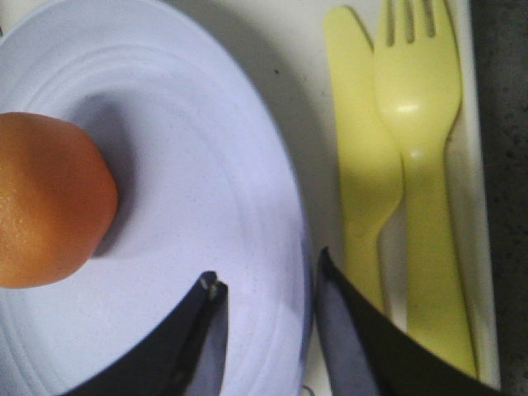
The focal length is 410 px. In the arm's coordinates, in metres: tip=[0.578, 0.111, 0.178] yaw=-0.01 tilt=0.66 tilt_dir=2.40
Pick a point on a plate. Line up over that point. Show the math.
Plate: at (184, 131)
Where the gripper would land: (305, 286)
Offset right in the image: about -0.057 m
Offset up in the image: about 0.060 m
Image right, in the arm's axes = (cos(yaw), sin(yaw)) = (cos(-0.01), sin(-0.01)) = (1.000, -0.010)
Image up, in the arm's axes = (-sin(yaw), cos(yaw)) = (0.010, 1.000)
Move = offset right * image right + offset up * image up = -0.057 * (1.000, -0.010) + 0.060 * (0.010, 1.000) = (-0.056, 0.061) m
Target = tip + move = (0.578, 0.111) + (-0.056, 0.061) = (0.522, 0.172) m
Length of the move = sqrt((-0.056)^2 + 0.061^2) = 0.083 m
Lined up to begin with (within 0.02 m)? 0.083 >= 0.02, so no
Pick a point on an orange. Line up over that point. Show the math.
Orange: at (58, 185)
Where the gripper would land: (305, 286)
Offset right in the image: about -0.083 m
Offset up in the image: about 0.038 m
Image right, in the arm's axes = (cos(yaw), sin(yaw)) = (cos(-0.01), sin(-0.01)) = (1.000, -0.010)
Image up, in the arm's axes = (-sin(yaw), cos(yaw)) = (0.010, 1.000)
Move = offset right * image right + offset up * image up = -0.083 * (1.000, -0.010) + 0.038 * (0.010, 1.000) = (-0.083, 0.039) m
Target = tip + move = (0.578, 0.111) + (-0.083, 0.039) = (0.495, 0.150) m
Length of the move = sqrt((-0.083)^2 + 0.039^2) = 0.092 m
Lined up to begin with (within 0.02 m)? 0.092 >= 0.02, so no
